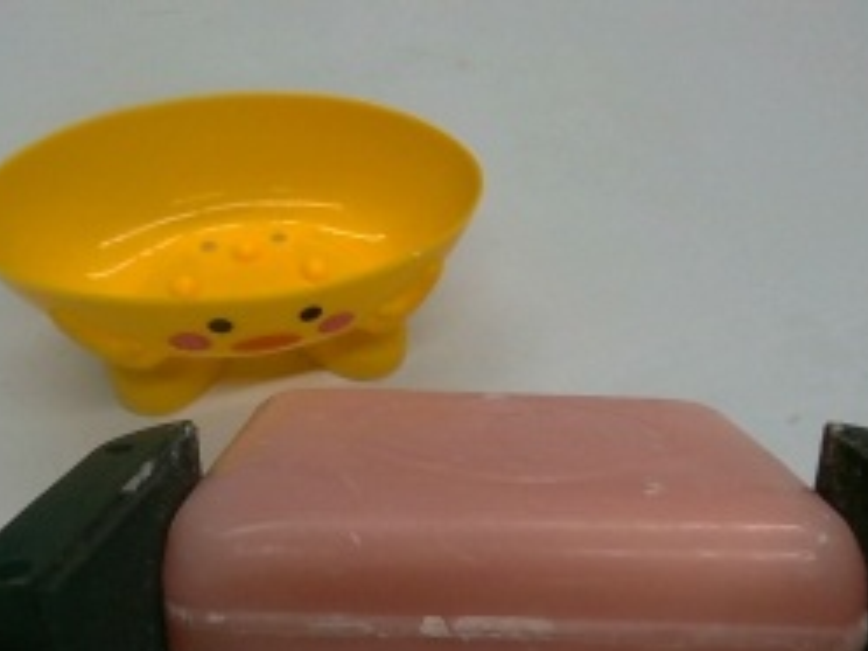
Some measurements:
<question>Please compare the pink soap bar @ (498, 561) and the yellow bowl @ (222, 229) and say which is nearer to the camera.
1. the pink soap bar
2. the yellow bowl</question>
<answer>1. the pink soap bar</answer>
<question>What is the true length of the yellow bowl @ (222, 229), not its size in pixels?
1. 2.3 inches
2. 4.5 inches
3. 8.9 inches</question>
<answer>2. 4.5 inches</answer>
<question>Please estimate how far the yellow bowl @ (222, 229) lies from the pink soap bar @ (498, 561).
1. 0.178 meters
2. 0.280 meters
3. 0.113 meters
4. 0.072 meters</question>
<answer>1. 0.178 meters</answer>
